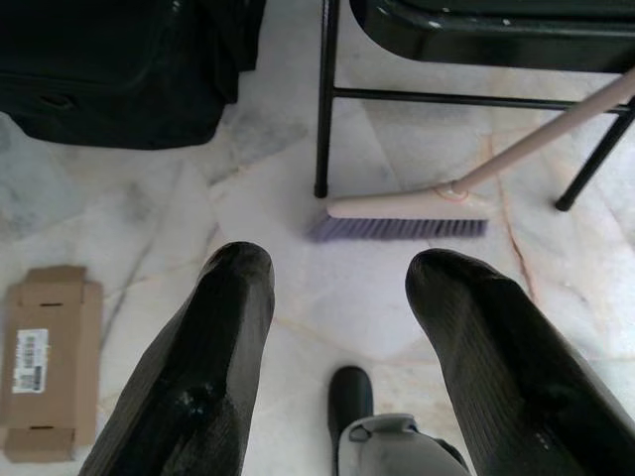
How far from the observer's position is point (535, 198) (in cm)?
70.1

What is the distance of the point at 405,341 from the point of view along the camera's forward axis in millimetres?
656

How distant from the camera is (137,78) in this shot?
0.46 meters

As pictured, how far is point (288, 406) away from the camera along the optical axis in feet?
2.09

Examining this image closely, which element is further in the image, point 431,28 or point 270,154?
point 270,154

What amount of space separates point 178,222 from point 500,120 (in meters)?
0.61

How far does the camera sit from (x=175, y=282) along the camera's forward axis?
26.85 inches

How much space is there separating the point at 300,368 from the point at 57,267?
455mm

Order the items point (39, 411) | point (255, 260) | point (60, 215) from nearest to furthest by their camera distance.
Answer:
point (255, 260)
point (39, 411)
point (60, 215)

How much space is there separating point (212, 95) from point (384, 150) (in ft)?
1.01

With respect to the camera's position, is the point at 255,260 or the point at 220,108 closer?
the point at 255,260

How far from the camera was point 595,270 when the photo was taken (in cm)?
68.3

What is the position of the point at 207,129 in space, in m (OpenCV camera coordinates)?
(-0.200, -0.195, 0.699)

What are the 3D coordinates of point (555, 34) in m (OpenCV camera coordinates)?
(0.165, -0.146, 0.279)

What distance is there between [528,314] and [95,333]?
28.98 inches

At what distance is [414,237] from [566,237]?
268mm

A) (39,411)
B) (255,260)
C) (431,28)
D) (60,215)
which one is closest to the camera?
(255,260)

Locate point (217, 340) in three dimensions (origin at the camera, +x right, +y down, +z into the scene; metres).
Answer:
(-0.016, 0.016, 0.061)

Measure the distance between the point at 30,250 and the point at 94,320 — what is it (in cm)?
17.9

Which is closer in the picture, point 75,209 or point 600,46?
point 600,46

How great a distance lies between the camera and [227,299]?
68 millimetres

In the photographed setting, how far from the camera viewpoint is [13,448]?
0.62 meters

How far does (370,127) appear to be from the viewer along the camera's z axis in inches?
28.58
